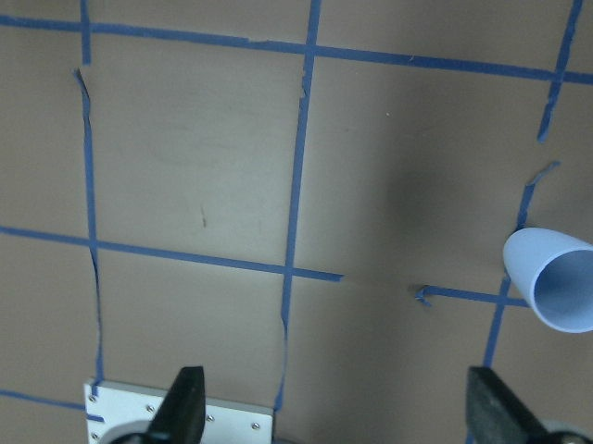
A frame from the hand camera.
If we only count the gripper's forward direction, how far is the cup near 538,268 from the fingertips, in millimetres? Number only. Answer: 203
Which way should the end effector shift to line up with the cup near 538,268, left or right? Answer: right
